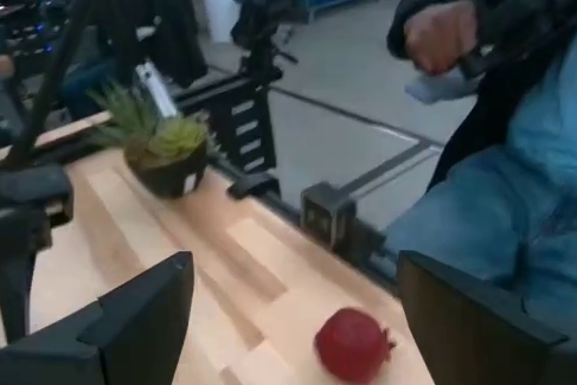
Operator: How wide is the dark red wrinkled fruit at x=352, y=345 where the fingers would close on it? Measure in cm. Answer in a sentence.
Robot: The real width of the dark red wrinkled fruit at x=352, y=345 is roughly 4 cm.
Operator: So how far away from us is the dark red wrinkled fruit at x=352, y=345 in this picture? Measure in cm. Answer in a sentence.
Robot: The range from the camera to the dark red wrinkled fruit at x=352, y=345 is 23 cm.
